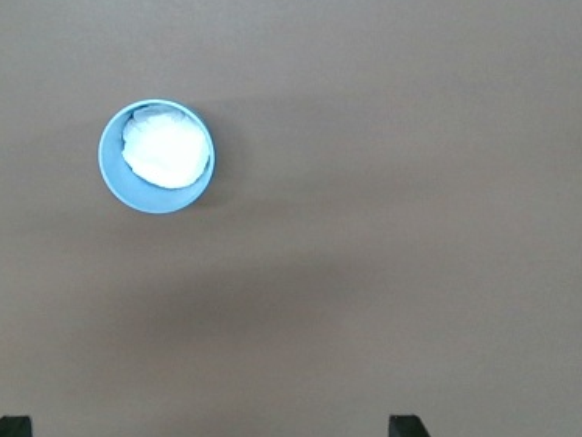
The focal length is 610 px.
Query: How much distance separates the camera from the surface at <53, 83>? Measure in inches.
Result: 19.0
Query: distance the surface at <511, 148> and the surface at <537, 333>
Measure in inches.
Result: 7.1
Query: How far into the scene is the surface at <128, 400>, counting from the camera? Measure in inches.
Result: 22.1
